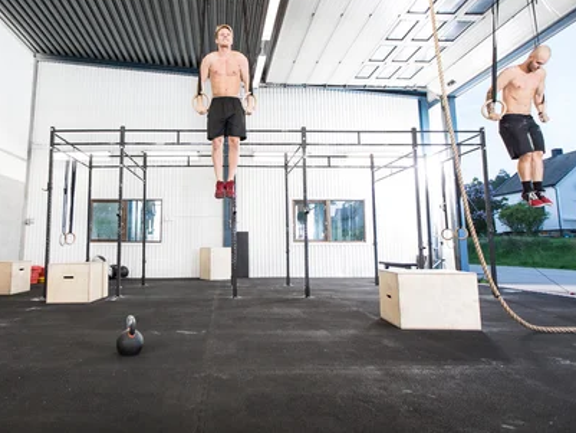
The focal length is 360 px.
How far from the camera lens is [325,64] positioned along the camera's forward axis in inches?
326

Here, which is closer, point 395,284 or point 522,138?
point 395,284

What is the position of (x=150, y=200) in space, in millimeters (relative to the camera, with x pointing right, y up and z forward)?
(-3597, 411, 8825)

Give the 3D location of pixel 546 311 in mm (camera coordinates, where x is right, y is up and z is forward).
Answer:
(2944, -1086, 4826)

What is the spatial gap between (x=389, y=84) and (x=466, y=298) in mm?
7430

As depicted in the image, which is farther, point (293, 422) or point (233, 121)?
point (233, 121)

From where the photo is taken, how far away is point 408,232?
33.2 ft

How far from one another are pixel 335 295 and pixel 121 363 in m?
3.96

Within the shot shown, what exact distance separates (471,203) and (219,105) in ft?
91.9

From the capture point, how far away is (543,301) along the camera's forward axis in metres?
5.80

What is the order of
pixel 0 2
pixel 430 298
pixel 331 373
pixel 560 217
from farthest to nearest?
pixel 560 217 > pixel 0 2 > pixel 430 298 > pixel 331 373

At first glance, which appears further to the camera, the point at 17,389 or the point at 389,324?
the point at 389,324

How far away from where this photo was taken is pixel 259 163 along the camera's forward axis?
341 inches

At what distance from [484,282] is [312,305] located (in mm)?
5776

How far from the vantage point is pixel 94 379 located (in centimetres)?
183

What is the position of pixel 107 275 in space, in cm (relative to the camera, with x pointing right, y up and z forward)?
(-287, -93, 534)

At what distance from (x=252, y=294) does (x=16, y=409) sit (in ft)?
14.1

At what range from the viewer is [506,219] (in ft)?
73.4

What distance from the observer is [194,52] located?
8.37 metres

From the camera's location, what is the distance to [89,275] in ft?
15.3

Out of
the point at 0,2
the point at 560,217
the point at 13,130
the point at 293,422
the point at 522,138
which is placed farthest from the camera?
the point at 560,217

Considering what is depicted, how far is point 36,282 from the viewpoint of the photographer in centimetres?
706

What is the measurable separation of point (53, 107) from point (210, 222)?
5.08 metres
